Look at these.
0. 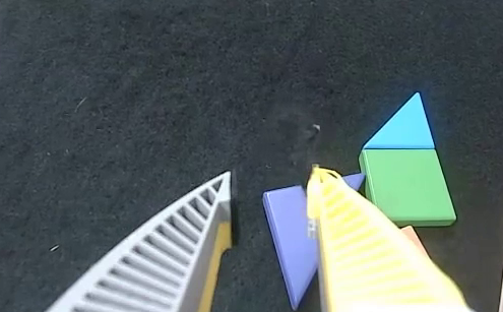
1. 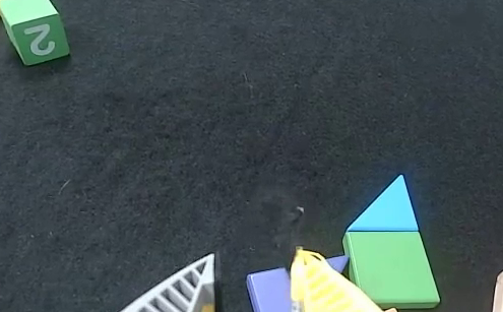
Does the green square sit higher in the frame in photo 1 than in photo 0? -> no
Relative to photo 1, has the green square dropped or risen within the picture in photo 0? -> risen
